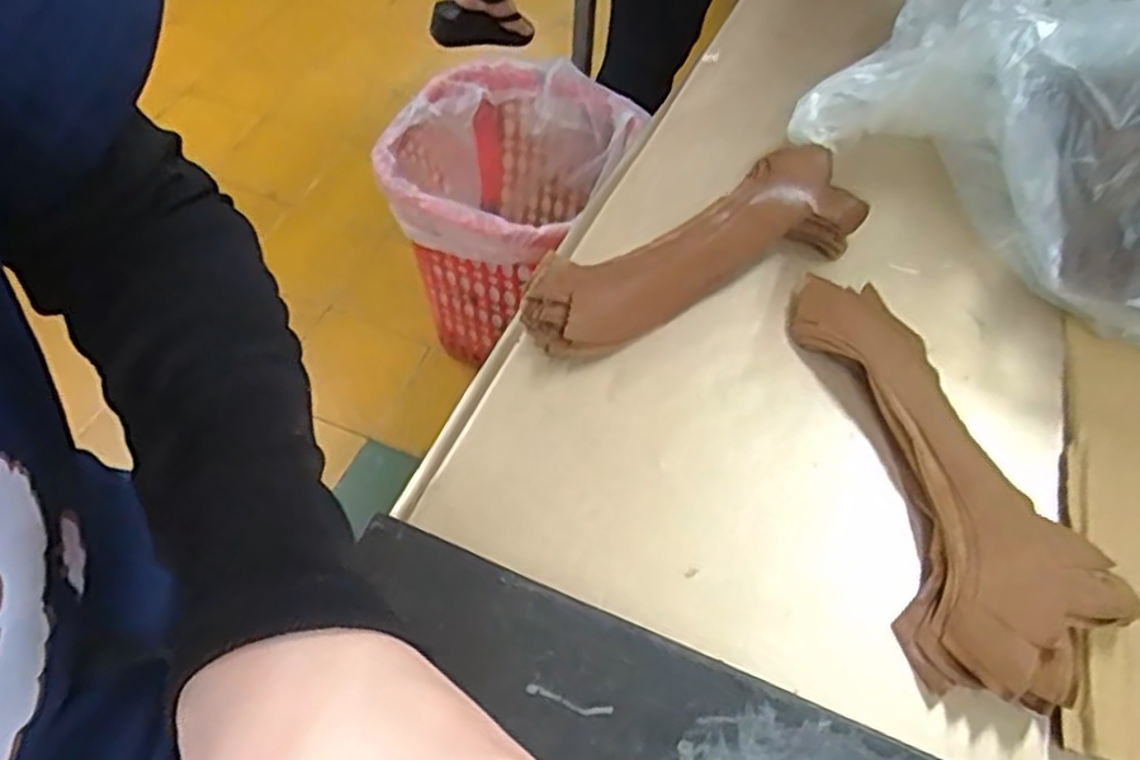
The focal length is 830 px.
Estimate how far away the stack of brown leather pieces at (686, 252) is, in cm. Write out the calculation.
Edge pixels: (533, 340), (848, 192)
Physical size: about 19.7 cm
Size in pixels = sqrt((848 - 533)^2 + (340 - 192)^2) = 348 px
Depth = focal length * physical size / size in pixels = 830 * 19.7 / 348 = 47.0 cm
